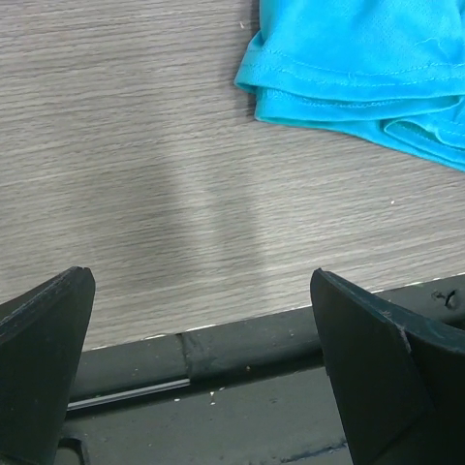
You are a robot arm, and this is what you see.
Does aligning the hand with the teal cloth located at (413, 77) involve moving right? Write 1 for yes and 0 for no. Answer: 1
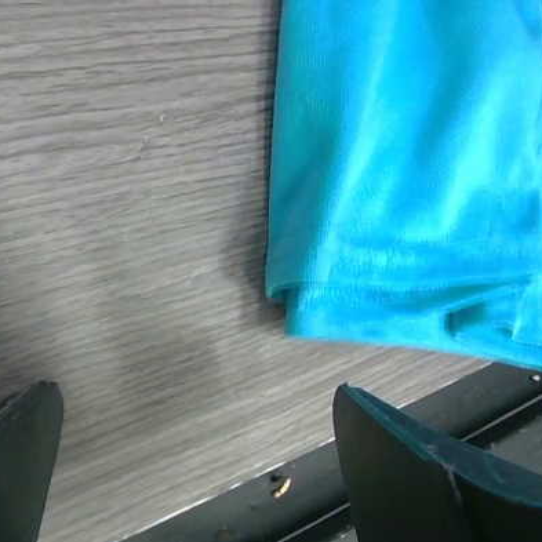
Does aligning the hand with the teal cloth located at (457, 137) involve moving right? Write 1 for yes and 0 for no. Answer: 1
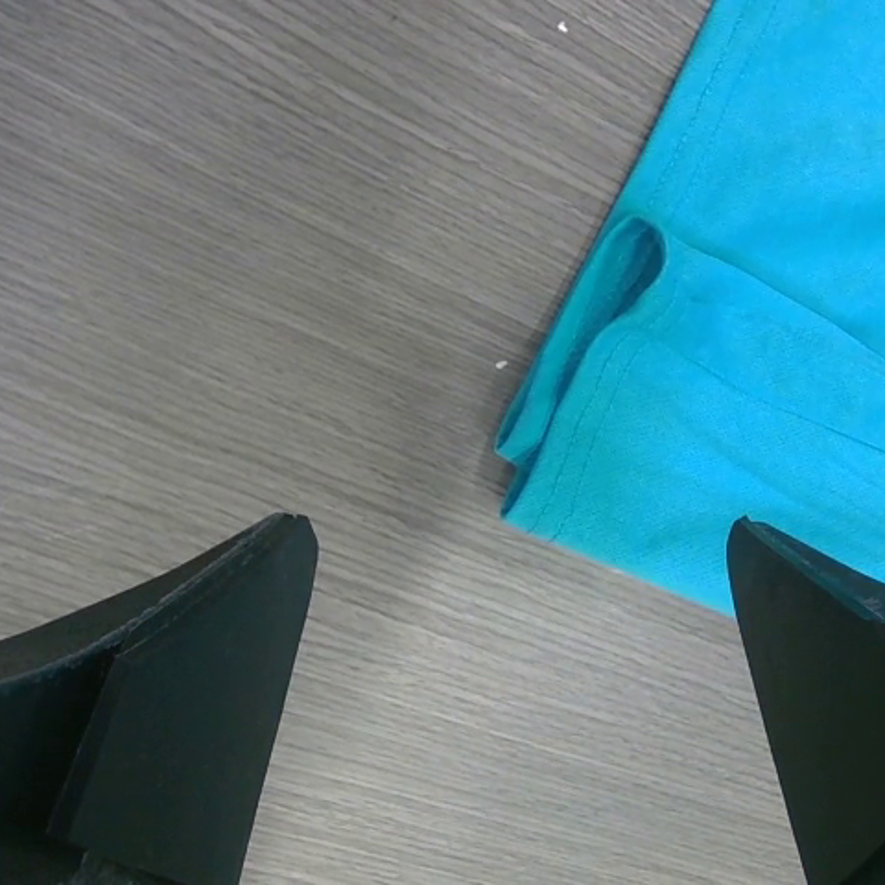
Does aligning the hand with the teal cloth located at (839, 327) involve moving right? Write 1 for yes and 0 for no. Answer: 1
